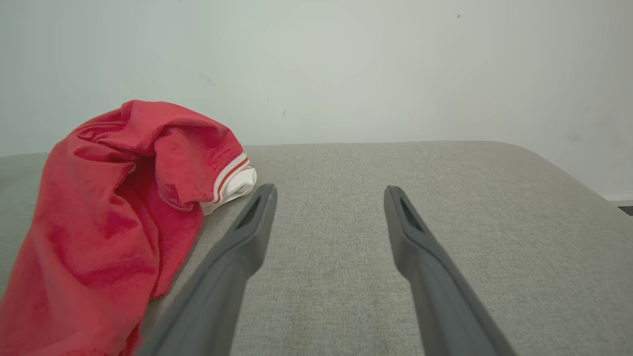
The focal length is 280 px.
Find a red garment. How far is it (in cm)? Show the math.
Pixel: (116, 224)
Edges: (36, 206), (171, 278)
Size in pixels = √((171 − 36)² + (278 − 206)²) = 153 px
Physical size ≈ 10.8 cm
Depth = focal length × physical size / size in pixels = 280 × 10.8 / 153 = 19.8 cm
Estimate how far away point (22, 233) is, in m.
0.251
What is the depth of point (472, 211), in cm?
27.9
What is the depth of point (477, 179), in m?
0.335
